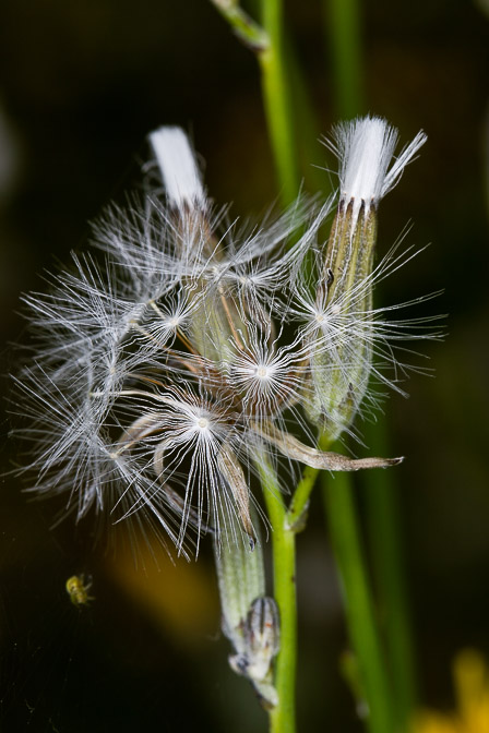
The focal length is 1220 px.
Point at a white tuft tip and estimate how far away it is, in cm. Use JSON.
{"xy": [369, 159], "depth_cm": 5.3}
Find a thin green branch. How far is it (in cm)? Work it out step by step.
Pixel: (283, 599)
Endpoints: (263, 453), (289, 732)
Apparent size = sqrt((289 - 263)**2 + (732 - 453)**2) = 280 px
Actual size ~ 1.3 cm
Distance = focal length * actual size / apparent size = 1220 * 1.3 / 280 = 5.7 cm
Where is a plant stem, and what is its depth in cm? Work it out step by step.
Pixel: (390, 576)
Endpoints: (374, 425), (407, 727)
Apparent size = sqrt((407 - 374)**2 + (727 - 425)**2) = 304 px
Actual size ~ 2.0 cm
Distance = focal length * actual size / apparent size = 1220 * 2.0 / 304 = 8.0 cm
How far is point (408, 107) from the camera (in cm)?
10.4
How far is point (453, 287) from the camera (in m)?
0.103
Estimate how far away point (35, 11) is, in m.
0.100
